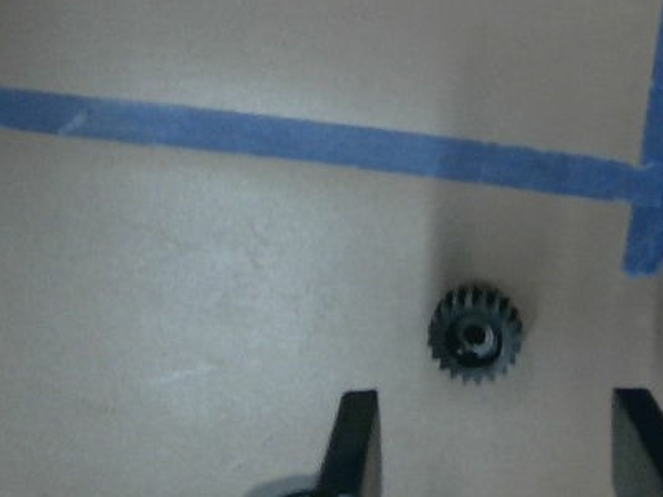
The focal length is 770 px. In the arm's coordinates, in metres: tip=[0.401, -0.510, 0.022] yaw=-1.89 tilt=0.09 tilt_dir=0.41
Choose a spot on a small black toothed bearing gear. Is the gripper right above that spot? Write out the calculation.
Small black toothed bearing gear: at (474, 335)
Spot straight below the gripper: (493, 387)
Gap right in the picture ≈ -0.005 m
Gap up in the picture ≈ 0.014 m
Picture right, in the arm's axes = (cos(yaw), sin(yaw)) = (cos(-1.89), sin(-1.89)) = (-0.314, -0.949)
Picture up, in the arm's axes = (-sin(yaw), cos(yaw)) = (0.949, -0.314)
Move = gap right * picture right + gap up * picture up = -0.005 * (-0.314, -0.949) + 0.014 * (0.949, -0.314) = (0.015, 0.000) m
Target = tip + move = (0.401, -0.510) + (0.015, 0.000) = (0.416, -0.510) m
Length of the move = sqrt(0.015^2 + 0.000^2) = 0.015 m
Lined up (within 0.02 m)? 0.015 < 0.02, so yes
